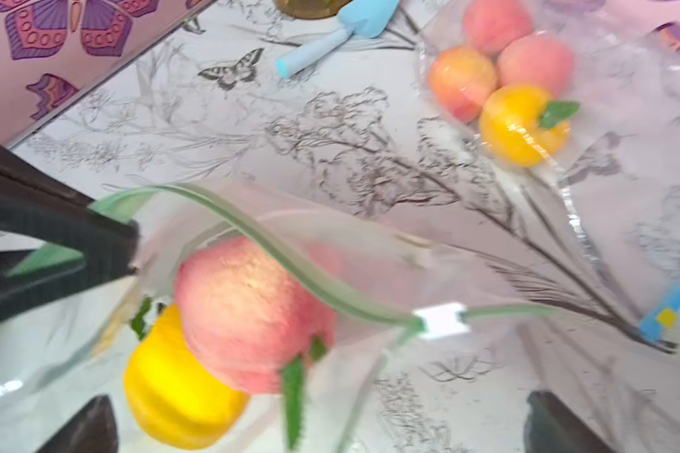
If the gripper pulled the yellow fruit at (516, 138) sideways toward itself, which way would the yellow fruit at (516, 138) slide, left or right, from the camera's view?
left

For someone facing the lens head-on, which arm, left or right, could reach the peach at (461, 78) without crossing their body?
left

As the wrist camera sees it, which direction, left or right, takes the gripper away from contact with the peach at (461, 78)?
left

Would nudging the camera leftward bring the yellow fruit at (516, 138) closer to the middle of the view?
no

